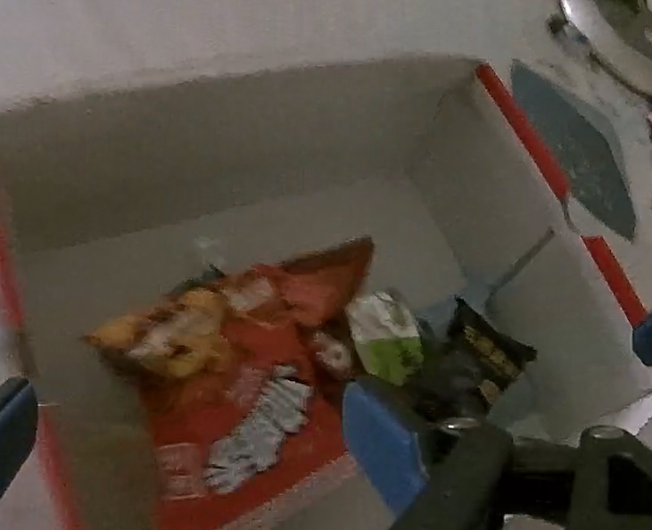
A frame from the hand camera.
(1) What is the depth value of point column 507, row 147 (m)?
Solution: 0.354 m.
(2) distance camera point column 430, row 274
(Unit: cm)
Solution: 40.4 cm.
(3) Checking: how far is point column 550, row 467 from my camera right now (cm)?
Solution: 9.7 cm.
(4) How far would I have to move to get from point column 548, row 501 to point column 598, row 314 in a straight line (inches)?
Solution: 9.8 in.
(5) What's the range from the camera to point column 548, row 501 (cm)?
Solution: 9.7 cm.
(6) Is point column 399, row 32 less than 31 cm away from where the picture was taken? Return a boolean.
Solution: False
